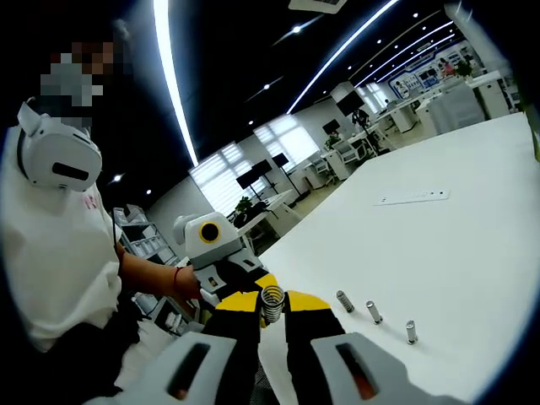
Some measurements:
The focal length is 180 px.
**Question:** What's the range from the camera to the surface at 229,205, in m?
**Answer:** I'd say 4.674 m.

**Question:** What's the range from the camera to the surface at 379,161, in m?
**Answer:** I'd say 0.966 m.

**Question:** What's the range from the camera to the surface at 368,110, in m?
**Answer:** I'd say 5.035 m.

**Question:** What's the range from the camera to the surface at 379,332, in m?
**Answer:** I'd say 0.195 m.

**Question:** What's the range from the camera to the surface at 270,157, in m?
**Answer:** I'd say 5.054 m.

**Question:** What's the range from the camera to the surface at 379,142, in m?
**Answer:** I'd say 3.794 m.

